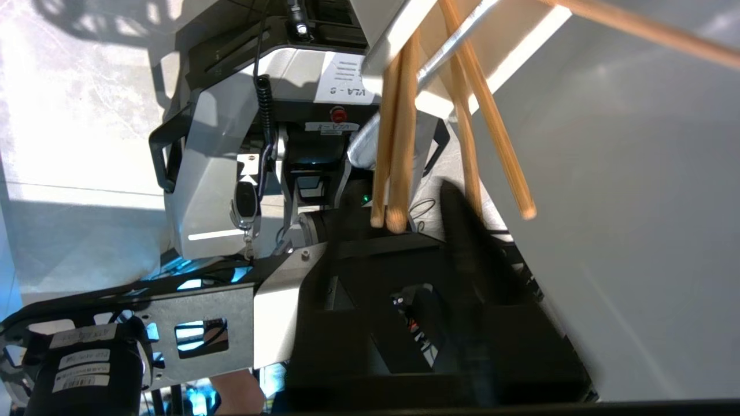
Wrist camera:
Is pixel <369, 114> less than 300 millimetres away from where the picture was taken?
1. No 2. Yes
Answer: 1.
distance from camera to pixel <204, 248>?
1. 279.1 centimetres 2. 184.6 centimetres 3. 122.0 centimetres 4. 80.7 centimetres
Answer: 4.
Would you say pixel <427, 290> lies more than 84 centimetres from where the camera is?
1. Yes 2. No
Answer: 2.
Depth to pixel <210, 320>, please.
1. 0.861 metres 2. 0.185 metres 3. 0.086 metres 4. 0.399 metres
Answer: 4.
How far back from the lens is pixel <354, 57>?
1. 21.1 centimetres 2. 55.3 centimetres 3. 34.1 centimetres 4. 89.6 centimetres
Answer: 2.
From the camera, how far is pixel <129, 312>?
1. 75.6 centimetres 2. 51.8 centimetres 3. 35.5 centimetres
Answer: 3.
